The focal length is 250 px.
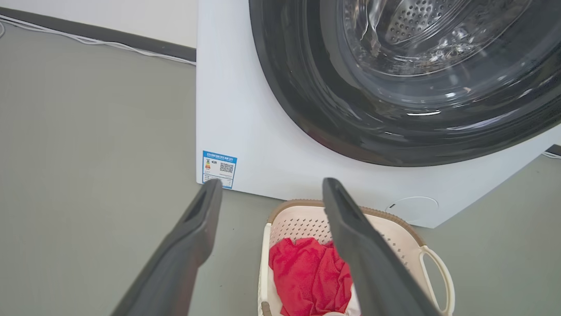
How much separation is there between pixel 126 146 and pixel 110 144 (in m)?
0.04

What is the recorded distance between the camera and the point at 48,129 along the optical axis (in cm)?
55.7

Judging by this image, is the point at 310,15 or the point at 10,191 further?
the point at 10,191

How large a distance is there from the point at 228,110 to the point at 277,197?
0.810 feet

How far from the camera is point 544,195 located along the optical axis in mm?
856

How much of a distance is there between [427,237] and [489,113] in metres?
0.38

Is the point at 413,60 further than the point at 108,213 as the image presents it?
No

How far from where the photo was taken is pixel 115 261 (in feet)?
1.38

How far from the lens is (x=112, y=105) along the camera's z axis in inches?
25.68

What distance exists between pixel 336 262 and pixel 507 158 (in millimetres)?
348

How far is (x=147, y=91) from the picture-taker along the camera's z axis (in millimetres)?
720

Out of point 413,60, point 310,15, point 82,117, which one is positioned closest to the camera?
point 310,15

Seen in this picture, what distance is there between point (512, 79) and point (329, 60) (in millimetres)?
257

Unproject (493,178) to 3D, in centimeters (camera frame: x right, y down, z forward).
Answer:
(40.3, 3.9, 47.0)

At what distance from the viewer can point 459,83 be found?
36.5 cm

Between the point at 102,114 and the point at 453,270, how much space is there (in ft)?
3.07

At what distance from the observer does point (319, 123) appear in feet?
1.25

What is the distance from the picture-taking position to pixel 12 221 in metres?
0.42

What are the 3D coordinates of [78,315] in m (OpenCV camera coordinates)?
(-0.301, 0.236, 0.360)

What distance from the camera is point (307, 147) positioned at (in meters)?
0.45

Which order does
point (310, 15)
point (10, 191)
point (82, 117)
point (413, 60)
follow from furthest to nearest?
point (82, 117) > point (10, 191) > point (413, 60) > point (310, 15)

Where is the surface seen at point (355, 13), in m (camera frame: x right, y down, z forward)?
(0.096, -0.186, 0.313)

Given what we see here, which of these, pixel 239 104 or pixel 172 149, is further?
pixel 172 149
